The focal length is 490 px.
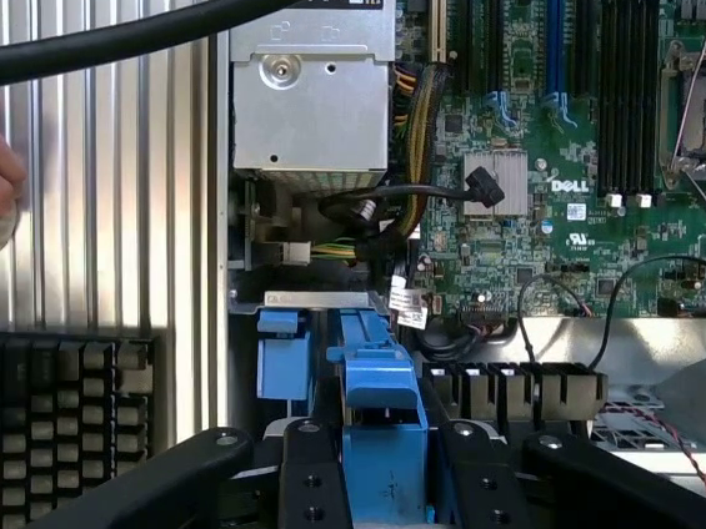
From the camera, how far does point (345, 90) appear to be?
195 mm

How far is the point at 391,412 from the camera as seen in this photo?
12.1cm

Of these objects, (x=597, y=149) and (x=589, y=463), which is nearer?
(x=589, y=463)

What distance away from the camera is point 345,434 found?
116 mm

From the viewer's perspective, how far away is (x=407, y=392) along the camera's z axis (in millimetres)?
120

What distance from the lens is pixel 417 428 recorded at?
115mm

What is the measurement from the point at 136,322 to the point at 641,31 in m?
0.419

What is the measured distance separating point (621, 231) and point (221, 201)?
291 mm

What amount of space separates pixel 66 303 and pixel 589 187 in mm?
395

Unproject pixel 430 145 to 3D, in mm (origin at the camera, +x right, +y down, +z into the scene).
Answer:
(41, -64, 265)

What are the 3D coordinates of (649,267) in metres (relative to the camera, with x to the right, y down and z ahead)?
(0.211, 0.002, 0.355)

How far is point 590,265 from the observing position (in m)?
0.354

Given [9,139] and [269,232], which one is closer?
[269,232]

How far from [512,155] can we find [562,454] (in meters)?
0.271

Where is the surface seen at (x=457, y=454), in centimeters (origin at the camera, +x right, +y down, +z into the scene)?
(2.1, 3.8, 9.9)

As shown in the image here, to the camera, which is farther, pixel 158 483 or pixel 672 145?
pixel 672 145

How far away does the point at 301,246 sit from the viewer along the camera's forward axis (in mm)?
263

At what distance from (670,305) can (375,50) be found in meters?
0.286

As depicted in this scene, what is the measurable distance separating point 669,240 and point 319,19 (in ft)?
0.983

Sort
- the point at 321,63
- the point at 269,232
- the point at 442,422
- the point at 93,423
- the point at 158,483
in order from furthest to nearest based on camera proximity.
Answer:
the point at 93,423
the point at 269,232
the point at 321,63
the point at 442,422
the point at 158,483

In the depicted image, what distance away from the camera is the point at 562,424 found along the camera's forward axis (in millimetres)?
280

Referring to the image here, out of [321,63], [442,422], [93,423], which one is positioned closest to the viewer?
[442,422]

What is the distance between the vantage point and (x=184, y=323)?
14.43 inches
